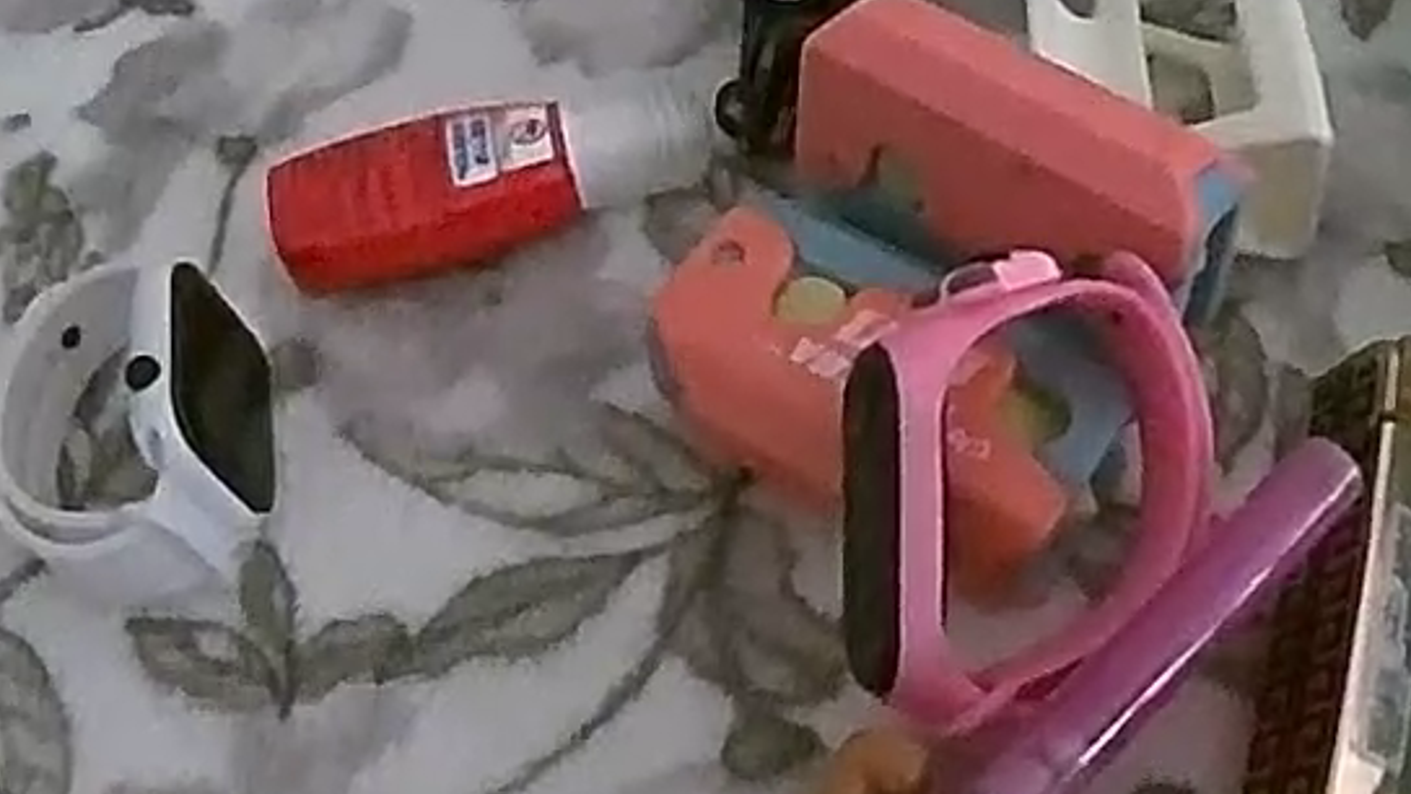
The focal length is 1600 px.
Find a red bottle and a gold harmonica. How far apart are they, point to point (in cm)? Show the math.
Red bottle: pixel (426, 195), depth ≈ 25.3 cm
Gold harmonica: pixel (1360, 649), depth ≈ 19.1 cm
Gap in the image plane ≈ 14.7 cm
Depth gap = 25.3 − 19.1 = 6.2 cm
Distance = √(gap in the image plane² + depth gap²) = √(14.7² + 6.2²) = 16.0 cm
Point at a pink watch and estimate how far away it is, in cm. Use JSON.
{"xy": [1010, 468], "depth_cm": 21.1}
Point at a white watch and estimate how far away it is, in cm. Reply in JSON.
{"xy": [141, 429], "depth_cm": 21.8}
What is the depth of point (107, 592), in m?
0.236
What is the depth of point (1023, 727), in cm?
18.8
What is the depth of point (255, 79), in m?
0.298
